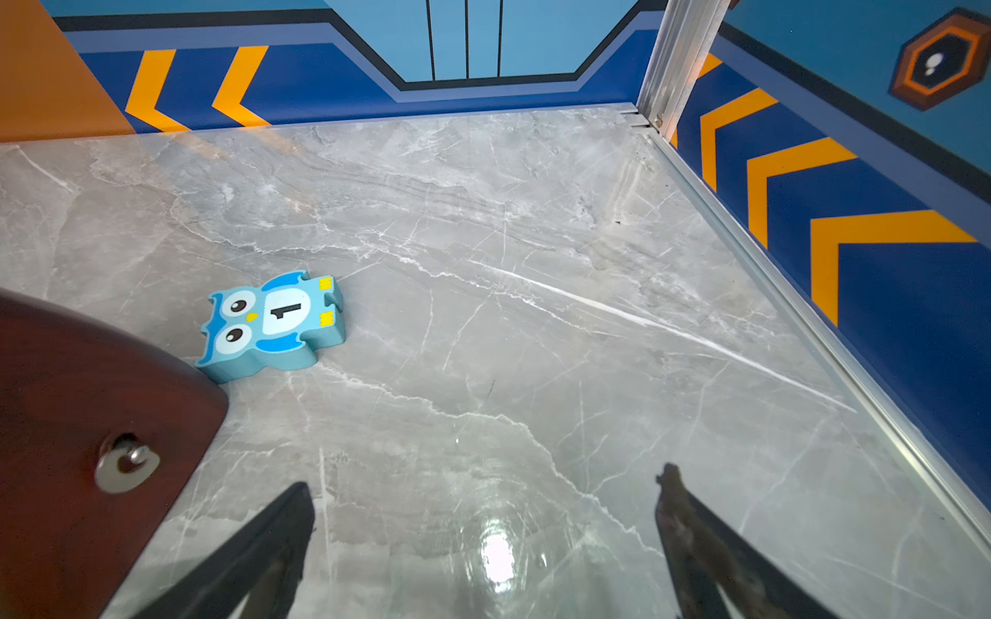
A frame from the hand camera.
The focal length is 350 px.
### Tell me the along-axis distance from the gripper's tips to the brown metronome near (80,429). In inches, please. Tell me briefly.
Approximately 0.9 inches.

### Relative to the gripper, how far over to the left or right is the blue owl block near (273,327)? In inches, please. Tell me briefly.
4.6 inches left or so.

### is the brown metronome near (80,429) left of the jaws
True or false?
true

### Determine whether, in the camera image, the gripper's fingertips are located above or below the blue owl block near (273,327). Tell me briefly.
The gripper's fingertips appear below the blue owl block near (273,327) in the camera image.

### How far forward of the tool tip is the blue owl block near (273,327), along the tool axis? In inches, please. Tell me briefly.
The blue owl block near (273,327) is 3.9 inches ahead.

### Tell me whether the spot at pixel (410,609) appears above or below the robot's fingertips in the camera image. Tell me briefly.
The spot at pixel (410,609) appears below the robot's fingertips in the camera image.

